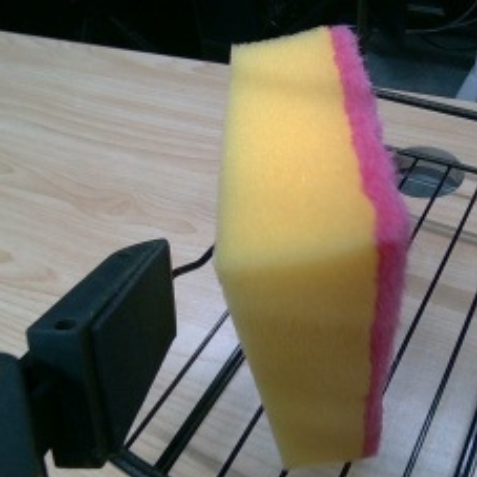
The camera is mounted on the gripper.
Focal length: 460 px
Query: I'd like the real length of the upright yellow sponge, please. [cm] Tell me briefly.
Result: Estimated 11.8 cm.
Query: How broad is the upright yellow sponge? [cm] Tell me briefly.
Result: Something like 2.9 cm.
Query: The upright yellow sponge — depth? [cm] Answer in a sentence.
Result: That's 6.7 cm.
